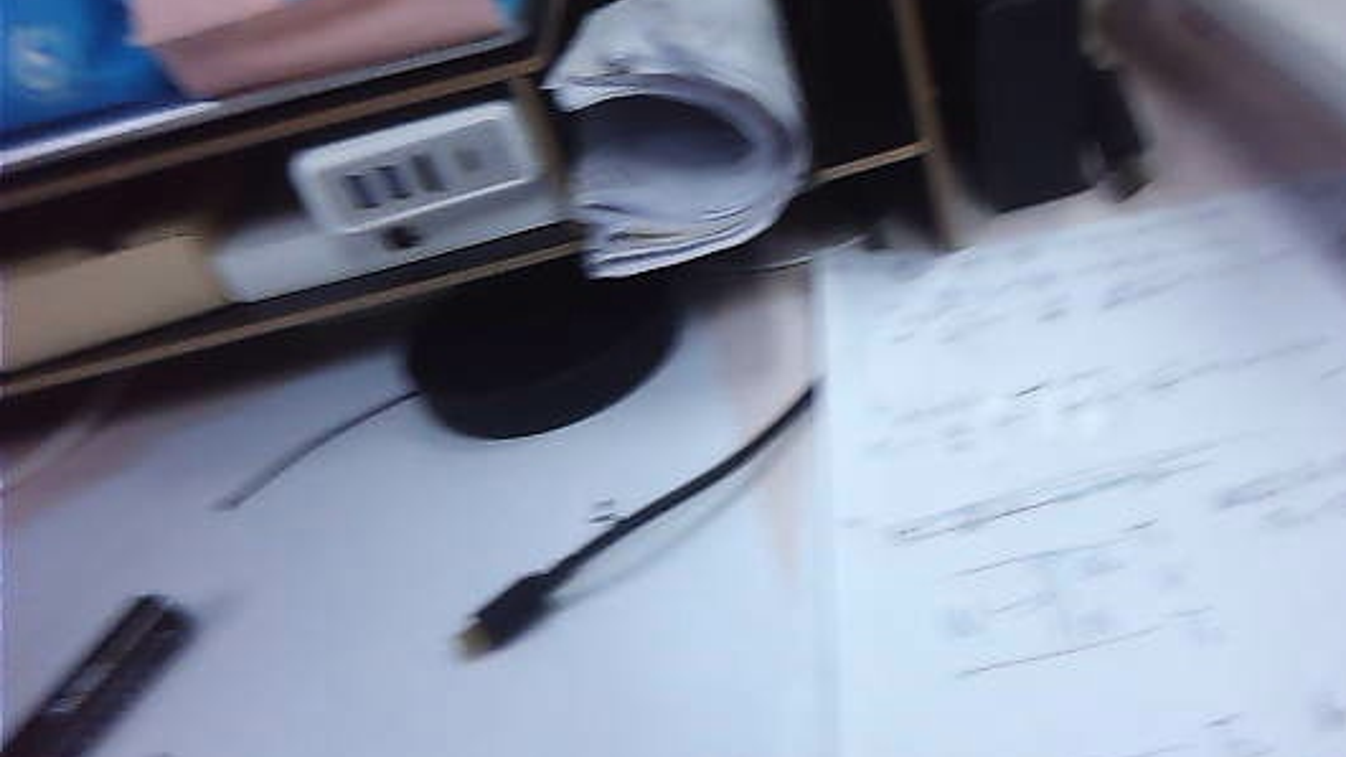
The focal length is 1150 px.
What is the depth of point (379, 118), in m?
0.381
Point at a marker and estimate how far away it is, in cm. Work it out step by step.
Position in the image: (77, 712)
Endpoints: (49, 688), (103, 738)
Size in pixels = sqrt((103 - 49)^2 + (738 - 688)^2) = 74 px
True size: about 2.0 cm
Depth = focal length * true size / size in pixels = 1150 * 2.0 / 74 = 31.1 cm
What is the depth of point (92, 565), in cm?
38.2
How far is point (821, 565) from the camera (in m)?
0.305
